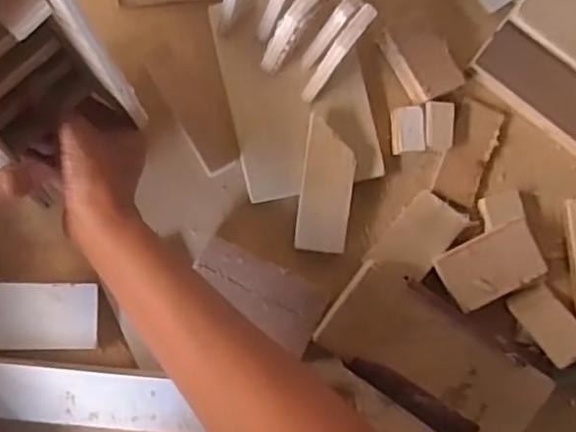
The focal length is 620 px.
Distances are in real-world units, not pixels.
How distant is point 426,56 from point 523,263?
159 millimetres

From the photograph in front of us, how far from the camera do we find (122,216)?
1.152ft

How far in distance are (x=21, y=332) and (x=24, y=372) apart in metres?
0.028

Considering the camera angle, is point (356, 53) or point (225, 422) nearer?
point (225, 422)

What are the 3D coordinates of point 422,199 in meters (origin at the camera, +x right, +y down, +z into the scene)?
(0.093, -0.011, 0.472)

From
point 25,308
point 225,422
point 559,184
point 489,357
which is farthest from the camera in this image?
point 559,184

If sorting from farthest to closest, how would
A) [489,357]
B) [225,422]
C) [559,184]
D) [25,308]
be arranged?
[559,184] > [489,357] > [25,308] > [225,422]

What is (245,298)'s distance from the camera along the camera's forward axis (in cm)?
42.6

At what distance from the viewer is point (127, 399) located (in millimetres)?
400

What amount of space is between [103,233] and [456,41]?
30.7cm

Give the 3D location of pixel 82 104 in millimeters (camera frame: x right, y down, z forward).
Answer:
(-145, -79, 422)

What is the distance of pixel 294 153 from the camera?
45.1 cm

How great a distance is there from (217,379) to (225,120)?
0.685ft

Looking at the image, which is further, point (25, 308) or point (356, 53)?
point (356, 53)

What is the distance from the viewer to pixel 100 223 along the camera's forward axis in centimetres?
34.9

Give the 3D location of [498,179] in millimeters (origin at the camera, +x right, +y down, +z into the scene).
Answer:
(149, -25, 494)

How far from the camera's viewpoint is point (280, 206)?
0.456 meters

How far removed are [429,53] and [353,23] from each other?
111 millimetres

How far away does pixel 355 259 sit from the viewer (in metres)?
0.460

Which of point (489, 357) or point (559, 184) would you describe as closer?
point (489, 357)

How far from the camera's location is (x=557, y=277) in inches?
19.37

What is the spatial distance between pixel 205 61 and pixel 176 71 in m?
0.022

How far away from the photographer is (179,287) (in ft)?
1.090
